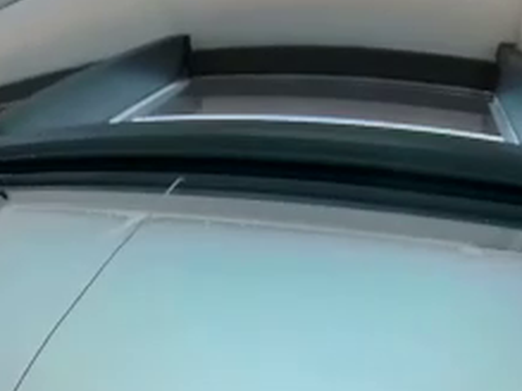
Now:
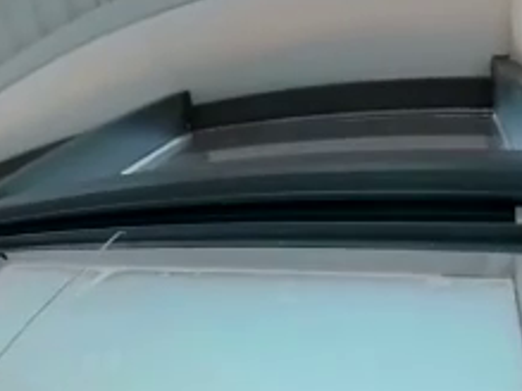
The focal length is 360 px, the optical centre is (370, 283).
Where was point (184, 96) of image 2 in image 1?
[184, 41]
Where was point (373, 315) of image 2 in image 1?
[419, 276]
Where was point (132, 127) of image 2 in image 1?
[130, 69]
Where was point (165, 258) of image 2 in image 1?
[208, 210]
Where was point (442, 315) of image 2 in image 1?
[477, 280]
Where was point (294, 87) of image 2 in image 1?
[299, 45]
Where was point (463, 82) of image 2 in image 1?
[468, 63]
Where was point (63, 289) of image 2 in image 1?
[82, 236]
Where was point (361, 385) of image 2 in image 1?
[420, 333]
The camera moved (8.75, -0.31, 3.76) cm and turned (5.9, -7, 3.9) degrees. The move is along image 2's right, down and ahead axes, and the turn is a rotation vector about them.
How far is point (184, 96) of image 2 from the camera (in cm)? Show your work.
Match in image 1: (184, 41)
Lens distortion: too large to triangulate
Depth by eye ≈ 94.8 cm
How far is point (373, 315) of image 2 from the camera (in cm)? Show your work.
Match in image 1: (419, 276)
Lens distortion: small
Corrected for the turn = (419, 276) rotated by (-5.9, 7, -3.9) degrees = (466, 309)
Disparity in x = 466 − 373 = 93 px
Pixels from centre = 466 − 370 = 96 px
Depth = (focal length × move right − pixels from centre × move ahead) / disparity = (360 × 8.75 − 96 × 3.76) / 93 = (3150 − 360.96) / 93 = 2789.04 / 93 = 30.0 cm
